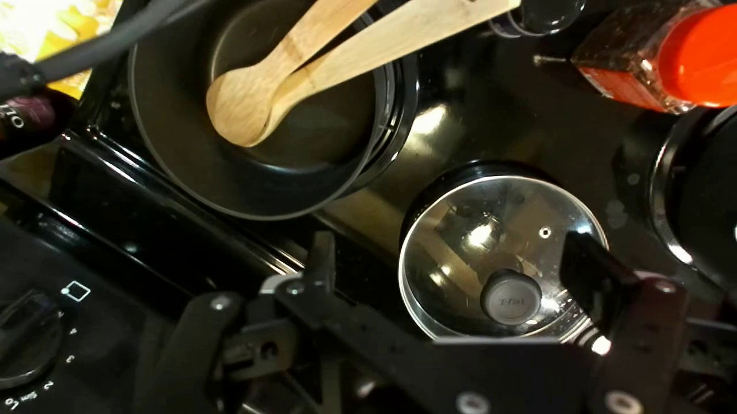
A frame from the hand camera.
Which way should the wrist camera pan, left or right, to push the lid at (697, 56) out of the image soonest?

Left.

If the lid were pushed toward the right edge of the photo, would it get horizontally farther from the dark round knob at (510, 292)?

Yes.

To slide the dark round knob toward the centre of the photo, which side of it should I push, left or right?

Right.

If an ultrasonic sensor beside the lens pinged both, which echo would return first: the dark round knob or the lid?

The lid.

